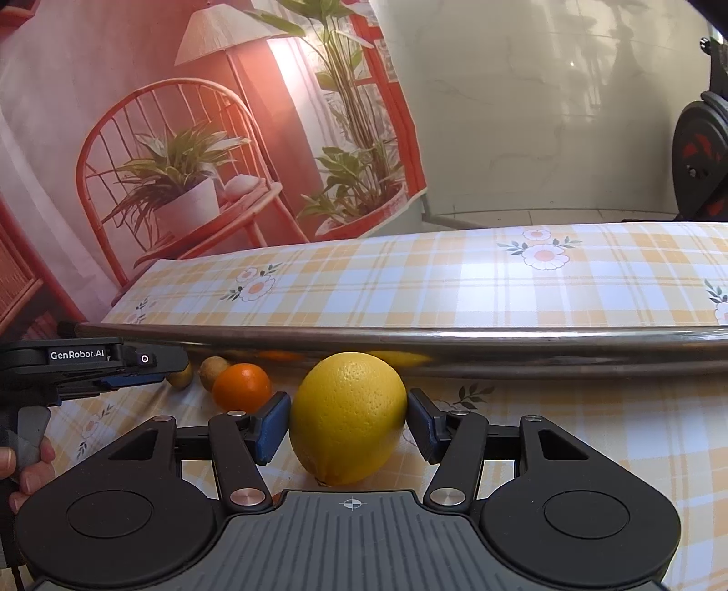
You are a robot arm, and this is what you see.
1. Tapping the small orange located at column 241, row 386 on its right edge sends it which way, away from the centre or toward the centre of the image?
Away from the centre.
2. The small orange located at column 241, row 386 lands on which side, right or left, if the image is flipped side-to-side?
Right.
